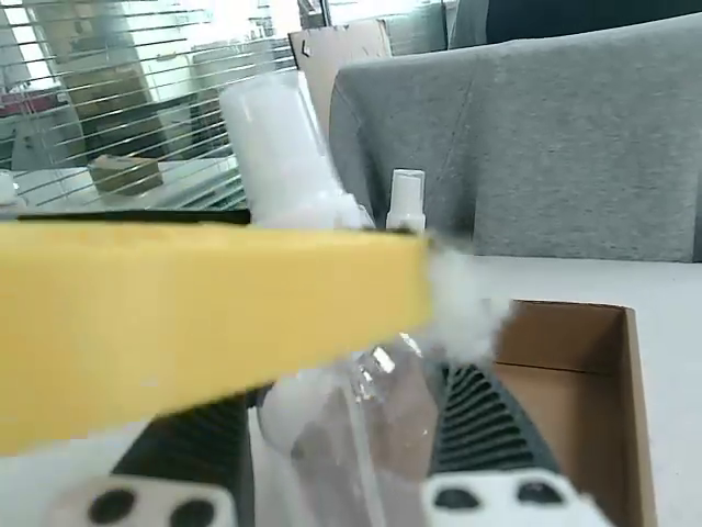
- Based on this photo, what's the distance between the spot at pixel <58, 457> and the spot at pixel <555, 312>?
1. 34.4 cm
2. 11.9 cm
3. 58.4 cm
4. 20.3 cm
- 1
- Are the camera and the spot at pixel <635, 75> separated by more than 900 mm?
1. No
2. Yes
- 1
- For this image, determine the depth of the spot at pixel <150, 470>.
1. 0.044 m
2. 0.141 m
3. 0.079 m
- 3
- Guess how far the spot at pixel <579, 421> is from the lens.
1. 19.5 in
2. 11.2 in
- 2
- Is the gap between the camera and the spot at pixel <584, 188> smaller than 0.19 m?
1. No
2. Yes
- 1
